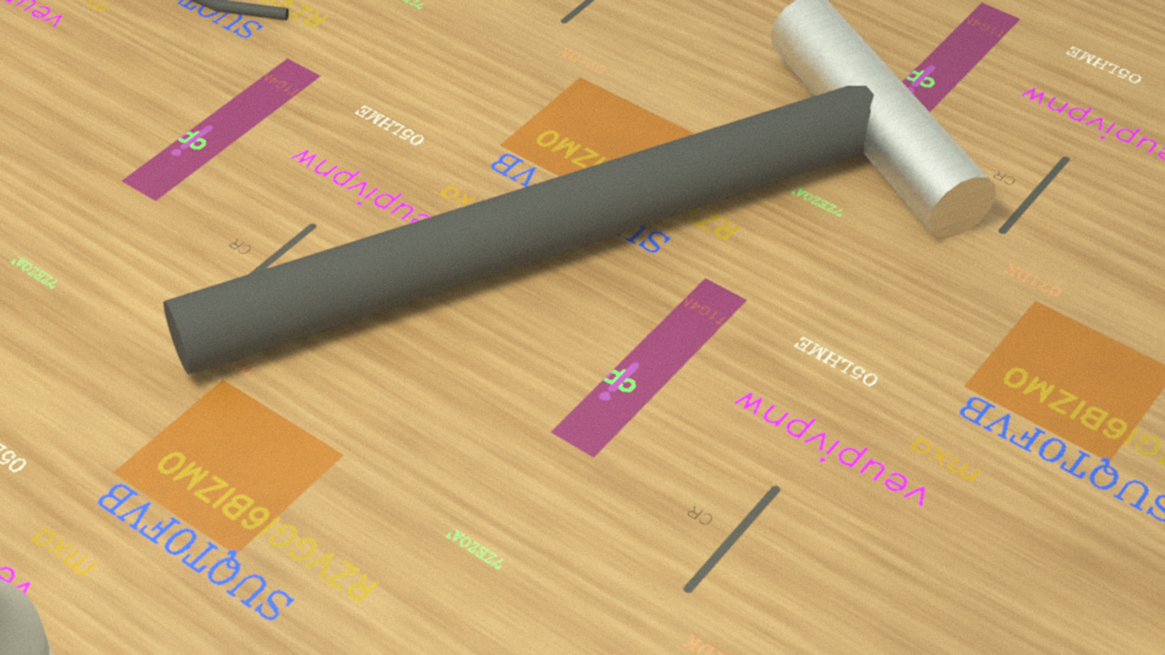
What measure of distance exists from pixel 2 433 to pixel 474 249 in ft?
0.527

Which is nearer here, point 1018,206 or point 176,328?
point 176,328

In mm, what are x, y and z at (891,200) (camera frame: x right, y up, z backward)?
(109, 45, -706)

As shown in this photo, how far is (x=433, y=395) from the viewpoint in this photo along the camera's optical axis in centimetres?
64.1

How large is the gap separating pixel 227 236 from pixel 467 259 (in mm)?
91

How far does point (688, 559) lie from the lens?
598 millimetres

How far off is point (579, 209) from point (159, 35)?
7.86 inches

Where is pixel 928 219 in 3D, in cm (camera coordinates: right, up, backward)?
(11.8, 3.7, -68.1)

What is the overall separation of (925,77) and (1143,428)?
179 millimetres

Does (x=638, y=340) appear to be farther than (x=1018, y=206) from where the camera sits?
No

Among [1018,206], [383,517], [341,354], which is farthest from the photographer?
[1018,206]

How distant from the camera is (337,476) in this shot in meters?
0.618

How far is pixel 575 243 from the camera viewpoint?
0.675 m

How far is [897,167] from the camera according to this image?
691 millimetres

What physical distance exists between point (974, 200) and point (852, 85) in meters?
0.063

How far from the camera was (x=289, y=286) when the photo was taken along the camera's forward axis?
0.639m

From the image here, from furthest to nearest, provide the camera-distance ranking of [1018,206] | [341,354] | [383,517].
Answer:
[1018,206] → [341,354] → [383,517]

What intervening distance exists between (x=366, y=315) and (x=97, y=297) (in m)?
0.093

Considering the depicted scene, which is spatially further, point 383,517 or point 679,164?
point 679,164

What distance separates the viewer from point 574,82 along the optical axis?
29.46 inches

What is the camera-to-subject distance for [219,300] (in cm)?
63.4

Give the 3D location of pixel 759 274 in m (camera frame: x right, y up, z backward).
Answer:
(0.060, 0.018, -0.680)

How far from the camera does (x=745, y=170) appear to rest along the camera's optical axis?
689 mm
